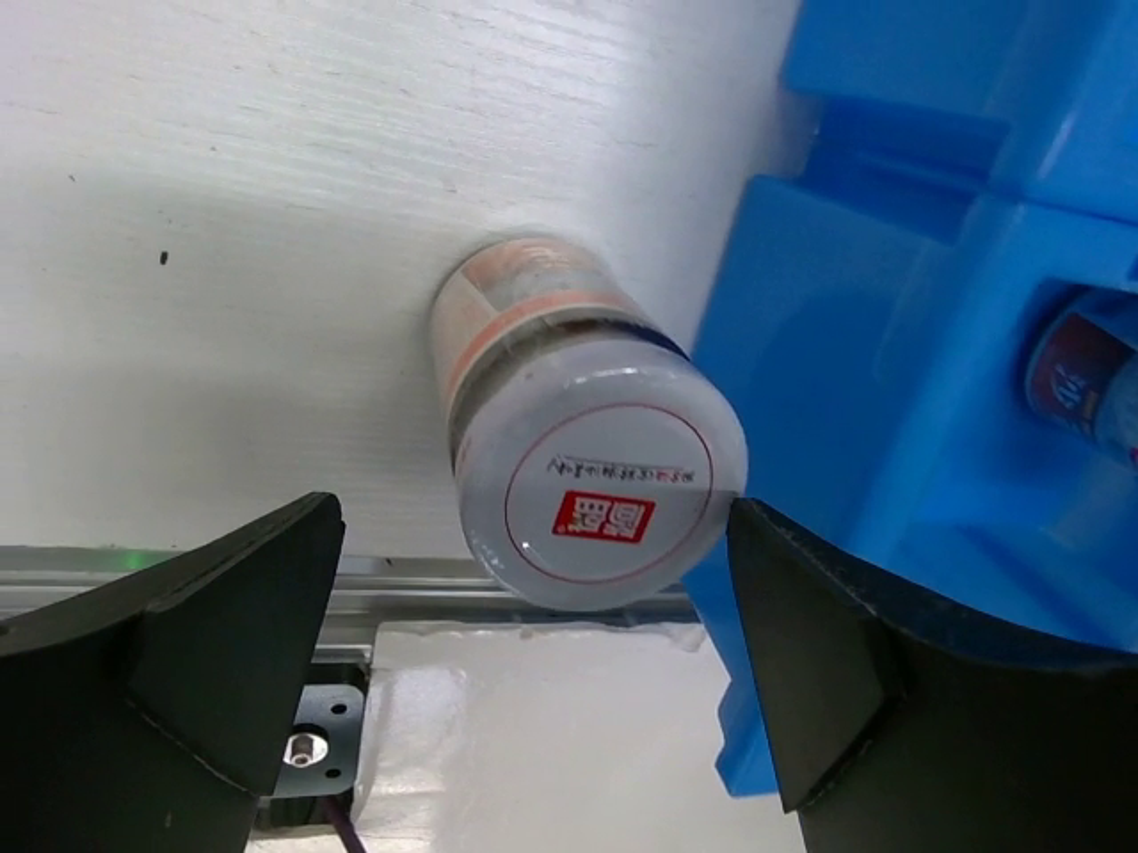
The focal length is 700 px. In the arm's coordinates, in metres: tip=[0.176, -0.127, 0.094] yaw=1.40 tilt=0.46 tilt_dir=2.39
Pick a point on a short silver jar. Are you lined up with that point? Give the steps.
Short silver jar: pixel (596, 482)
Where the gripper would land: (530, 511)
Error right in the picture ≈ 0.012 m
Error up in the picture ≈ 0.011 m
Picture right, in the arm's axes = (cos(yaw), sin(yaw)) = (cos(1.40), sin(1.40)) = (0.170, 0.985)
Picture up, in the arm's axes = (-sin(yaw), cos(yaw)) = (-0.985, 0.170)
Move = error right × picture right + error up × picture up = 0.012 × (0.170, 0.985) + 0.011 × (-0.985, 0.170) = (-0.009, 0.014) m
New position = tip + move = (0.176, -0.127) + (-0.009, 0.014) = (0.167, -0.113) m
Length of the move = √((-0.009)² + 0.014²) = 0.017 m
Lined up (within 0.02 m)? 0.017 < 0.02, so yes
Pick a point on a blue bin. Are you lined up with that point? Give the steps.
Blue bin: pixel (925, 356)
Where the gripper would land: (530, 511)
Error right in the picture ≈ 0.072 m
Error up in the picture ≈ 0.037 m
Picture right, in the arm's axes = (cos(yaw), sin(yaw)) = (cos(1.40), sin(1.40)) = (0.170, 0.985)
Picture up, in the arm's axes = (-sin(yaw), cos(yaw)) = (-0.985, 0.170)
Move = error right × picture right + error up × picture up = 0.072 × (0.170, 0.985) + 0.037 × (-0.985, 0.170) = (-0.024, 0.077) m
New position = tip + move = (0.176, -0.127) + (-0.024, 0.077) = (0.152, -0.050) m
Length of the move = √((-0.024)² + 0.077²) = 0.081 m
Lined up (within 0.02 m)? 0.081 ≥ 0.02, so no
